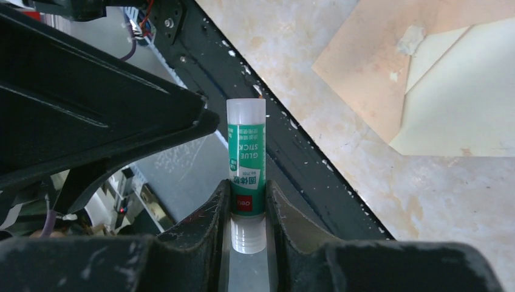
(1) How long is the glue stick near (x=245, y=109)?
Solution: Roughly 0.082 metres
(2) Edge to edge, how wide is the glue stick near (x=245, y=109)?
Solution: Roughly 0.018 metres
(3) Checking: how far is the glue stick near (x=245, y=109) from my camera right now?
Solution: Roughly 0.125 metres
